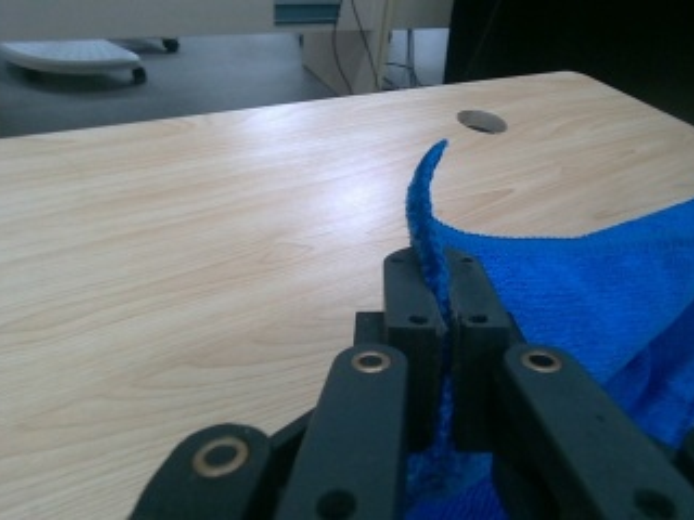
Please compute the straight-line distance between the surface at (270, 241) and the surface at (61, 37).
1243 millimeters
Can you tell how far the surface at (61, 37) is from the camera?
1193 millimeters
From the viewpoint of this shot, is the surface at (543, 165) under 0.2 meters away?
Nope
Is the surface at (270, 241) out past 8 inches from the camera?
Yep
